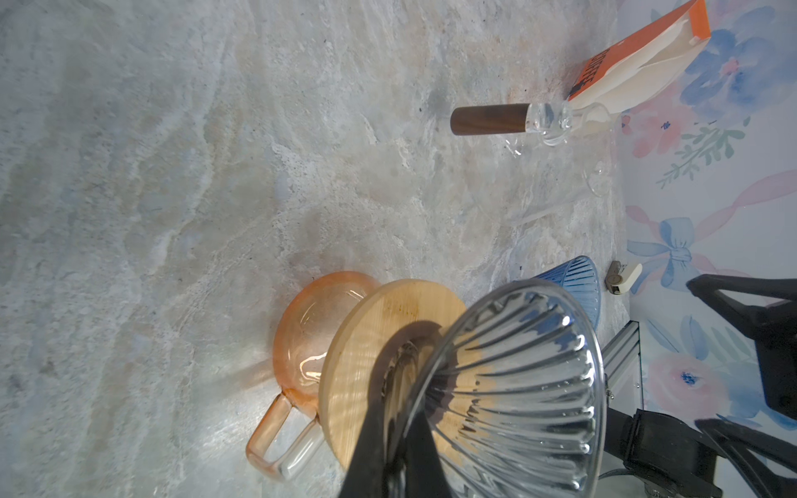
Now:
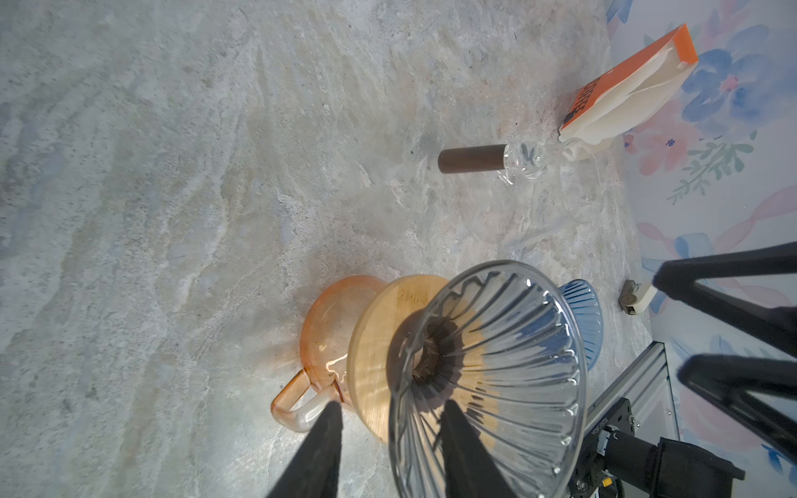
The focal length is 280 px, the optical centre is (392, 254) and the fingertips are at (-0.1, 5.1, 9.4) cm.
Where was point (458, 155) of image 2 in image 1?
[475, 114]
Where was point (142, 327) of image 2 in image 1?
[110, 291]
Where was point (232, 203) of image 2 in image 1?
[218, 149]
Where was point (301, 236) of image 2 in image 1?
[299, 194]
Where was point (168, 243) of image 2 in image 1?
[140, 192]
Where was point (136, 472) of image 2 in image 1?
[109, 457]
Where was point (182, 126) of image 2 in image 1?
[154, 46]
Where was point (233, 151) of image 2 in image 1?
[218, 85]
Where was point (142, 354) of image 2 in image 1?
[111, 323]
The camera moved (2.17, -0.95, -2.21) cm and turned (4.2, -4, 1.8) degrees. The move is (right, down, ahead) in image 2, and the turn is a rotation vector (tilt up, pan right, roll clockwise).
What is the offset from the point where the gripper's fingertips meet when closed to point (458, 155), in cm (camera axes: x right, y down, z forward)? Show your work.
Match in image 1: (475, 114)
Lens distortion: small
Corrected for the turn = (475, 114) rotated by (-4.2, 4, -1.8) degrees = (489, 133)
Disparity in x = 489 - 458 = 31 px
Pixels from centre = 489 - 392 = 97 px
Depth = (focal length * move right - pixels from centre * move ahead) / disparity = (280 * 2.17 - 97 * (-2.21)) / 31 = (607.6 - (-214.37)) / 31 = 821.97 / 31 = 26.5 cm
Right of the camera ≈ 6.3 cm
Down from the camera ≈ -8.8 cm
Offset = (right, down, depth) - fingertips = (6.3, -8.8, 26.5) - (-0.1, 5.1, 9.4) = (6.4, -13.9, 17.1) cm
Between the fingers? no
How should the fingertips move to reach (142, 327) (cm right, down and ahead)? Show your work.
Match in image 1: (110, 291)
Lens distortion: small, but non-square pixels can throw off triangulation
Depth ≈ 18.4 cm
Right of the camera ≈ -16.5 cm
Down from the camera ≈ 4.5 cm
Offset = (right, down, depth) - fingertips = (-16.5, 4.5, 18.4) - (-0.1, 5.1, 9.4) = (-16.4, -0.6, 9.0) cm
Between the fingers? no
